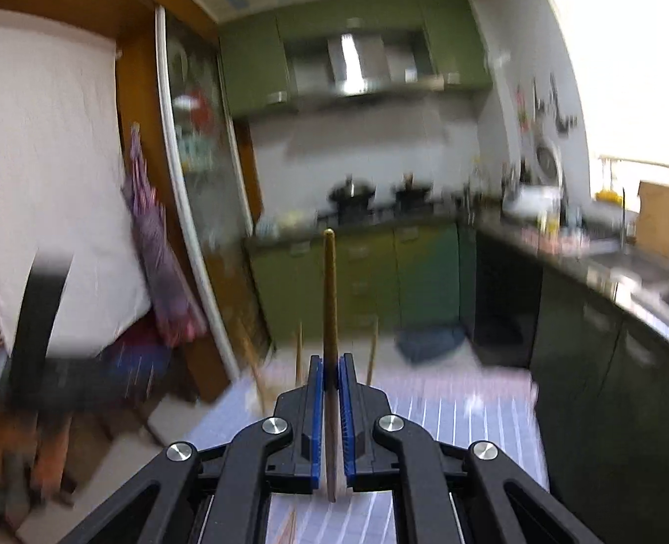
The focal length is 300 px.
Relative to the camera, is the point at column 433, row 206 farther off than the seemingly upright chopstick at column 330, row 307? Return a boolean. true
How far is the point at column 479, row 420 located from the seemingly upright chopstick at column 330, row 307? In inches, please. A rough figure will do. 17 in
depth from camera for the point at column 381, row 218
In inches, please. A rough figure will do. 71 in
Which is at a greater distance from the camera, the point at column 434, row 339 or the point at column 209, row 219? the point at column 434, row 339
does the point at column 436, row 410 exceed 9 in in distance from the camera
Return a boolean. true
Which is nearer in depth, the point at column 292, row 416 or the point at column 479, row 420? the point at column 292, row 416
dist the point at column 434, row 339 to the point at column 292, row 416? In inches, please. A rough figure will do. 78 in
